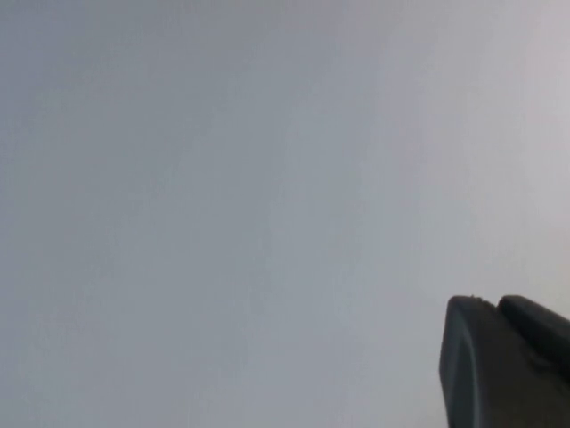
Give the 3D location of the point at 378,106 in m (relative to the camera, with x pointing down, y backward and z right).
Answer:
(-0.140, -0.658, 0.117)

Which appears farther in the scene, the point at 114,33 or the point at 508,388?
the point at 114,33

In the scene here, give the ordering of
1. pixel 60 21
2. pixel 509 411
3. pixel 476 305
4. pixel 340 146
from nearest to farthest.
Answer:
pixel 509 411
pixel 476 305
pixel 60 21
pixel 340 146

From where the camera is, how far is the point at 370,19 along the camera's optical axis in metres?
0.639

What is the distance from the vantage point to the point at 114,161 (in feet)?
2.024

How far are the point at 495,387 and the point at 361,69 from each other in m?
0.610

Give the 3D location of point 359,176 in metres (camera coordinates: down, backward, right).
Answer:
(-0.056, -0.666, 0.096)

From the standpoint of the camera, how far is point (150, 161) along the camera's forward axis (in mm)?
623

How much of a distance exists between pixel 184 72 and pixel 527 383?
1.930 ft

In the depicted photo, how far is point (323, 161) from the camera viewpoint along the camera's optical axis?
0.657m

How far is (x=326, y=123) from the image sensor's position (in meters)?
0.651

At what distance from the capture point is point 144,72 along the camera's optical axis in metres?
0.607

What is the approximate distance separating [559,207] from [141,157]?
21.17 inches

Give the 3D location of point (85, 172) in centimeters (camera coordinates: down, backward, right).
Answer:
(-5.5, -61.3, -22.3)

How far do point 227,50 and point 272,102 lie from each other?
77 millimetres

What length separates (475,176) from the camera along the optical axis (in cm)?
69.0

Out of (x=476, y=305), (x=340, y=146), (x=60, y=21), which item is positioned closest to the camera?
(x=476, y=305)

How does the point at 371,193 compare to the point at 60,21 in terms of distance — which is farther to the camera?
the point at 371,193

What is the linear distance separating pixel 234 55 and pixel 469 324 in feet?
1.872

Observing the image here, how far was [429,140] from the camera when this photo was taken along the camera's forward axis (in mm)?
674

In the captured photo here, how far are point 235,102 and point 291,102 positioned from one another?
0.067m

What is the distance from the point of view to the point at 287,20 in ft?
2.049

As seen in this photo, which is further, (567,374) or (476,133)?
(476,133)
